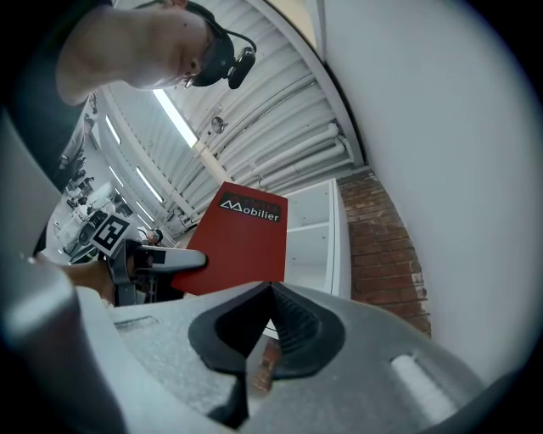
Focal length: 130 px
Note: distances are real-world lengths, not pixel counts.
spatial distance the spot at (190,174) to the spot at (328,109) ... 111 in
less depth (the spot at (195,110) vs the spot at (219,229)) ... the spot at (219,229)
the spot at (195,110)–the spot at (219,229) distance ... 91 in
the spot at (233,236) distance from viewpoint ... 8 in
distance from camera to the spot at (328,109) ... 42 in
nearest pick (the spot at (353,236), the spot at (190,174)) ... the spot at (353,236)
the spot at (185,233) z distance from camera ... 148 in
